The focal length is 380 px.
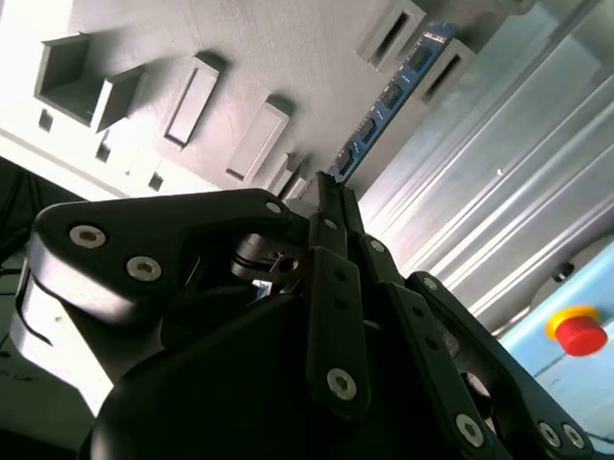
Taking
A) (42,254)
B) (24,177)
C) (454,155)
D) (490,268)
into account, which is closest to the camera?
(42,254)

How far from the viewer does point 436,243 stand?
0.29 m

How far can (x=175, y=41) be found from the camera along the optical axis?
0.715ft

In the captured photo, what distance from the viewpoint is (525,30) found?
0.704 feet

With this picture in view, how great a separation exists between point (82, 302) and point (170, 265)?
1.7cm

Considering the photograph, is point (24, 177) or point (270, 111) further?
point (24, 177)

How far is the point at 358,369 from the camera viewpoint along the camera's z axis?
0.238 feet

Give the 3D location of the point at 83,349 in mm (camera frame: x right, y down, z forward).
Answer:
(-40, 22, 68)

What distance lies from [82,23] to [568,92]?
0.961 feet

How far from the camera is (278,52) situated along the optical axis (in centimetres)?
21.9

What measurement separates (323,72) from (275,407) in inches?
7.97

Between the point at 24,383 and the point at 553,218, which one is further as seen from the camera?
the point at 24,383

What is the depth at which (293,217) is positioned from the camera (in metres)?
0.12

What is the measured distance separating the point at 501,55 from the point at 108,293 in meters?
0.24

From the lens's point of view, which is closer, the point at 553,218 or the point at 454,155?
the point at 454,155

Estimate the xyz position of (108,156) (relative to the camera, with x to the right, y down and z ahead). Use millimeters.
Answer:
(-139, -50, 266)

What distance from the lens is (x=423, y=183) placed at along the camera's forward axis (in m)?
0.27

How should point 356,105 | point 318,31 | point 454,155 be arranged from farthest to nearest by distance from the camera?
point 454,155 > point 356,105 > point 318,31

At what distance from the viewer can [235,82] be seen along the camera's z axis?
0.23 m

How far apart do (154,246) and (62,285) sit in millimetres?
18

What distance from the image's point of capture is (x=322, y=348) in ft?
0.24

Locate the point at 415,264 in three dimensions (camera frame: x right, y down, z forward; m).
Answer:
(0.088, 0.030, 0.305)

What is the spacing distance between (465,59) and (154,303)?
0.644ft
